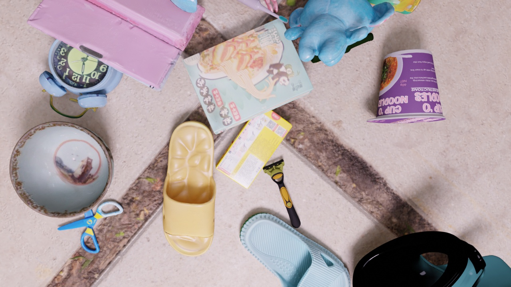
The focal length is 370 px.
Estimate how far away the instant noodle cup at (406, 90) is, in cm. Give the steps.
Edges: (369, 119), (444, 119)
Actual size parallel to the image plane ~ 13.9 cm
Size in the image = 444 - 369 = 75 px
Depth = focal length * actual size / size in the image = 370 * 13.9 / 75 = 68.6 cm
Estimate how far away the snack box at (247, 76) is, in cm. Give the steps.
Edges: (197, 96), (297, 52)
Actual size parallel to the image plane ~ 19.7 cm
Size in the image = sqrt((297 - 197)**2 + (96 - 52)**2) = 109 px
Depth = focal length * actual size / size in the image = 370 * 19.7 / 109 = 66.9 cm
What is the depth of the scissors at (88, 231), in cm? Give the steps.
Edges: (119, 202), (83, 249)
Actual size parallel to the image plane ~ 11.1 cm
Size in the image = sqrt((119 - 83)**2 + (249 - 202)**2) = 59 px
Depth = focal length * actual size / size in the image = 370 * 11.1 / 59 = 69.6 cm
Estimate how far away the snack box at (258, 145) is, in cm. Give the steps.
Edges: (276, 113), (229, 178)
Actual size parallel to the image plane ~ 15.3 cm
Size in the image = sqrt((276 - 229)**2 + (178 - 113)**2) = 80 px
Depth = focal length * actual size / size in the image = 370 * 15.3 / 80 = 70.8 cm
